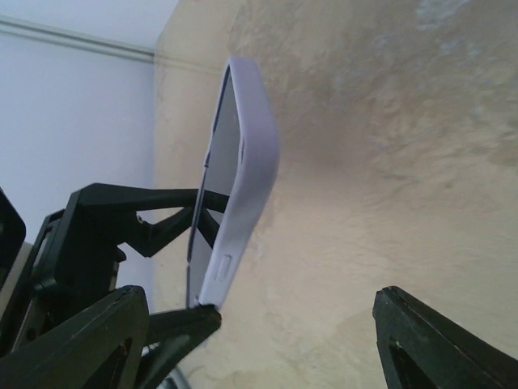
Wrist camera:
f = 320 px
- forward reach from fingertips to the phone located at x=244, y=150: 16 millimeters
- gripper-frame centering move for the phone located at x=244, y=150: left 5 millimeters / up 43 millimeters
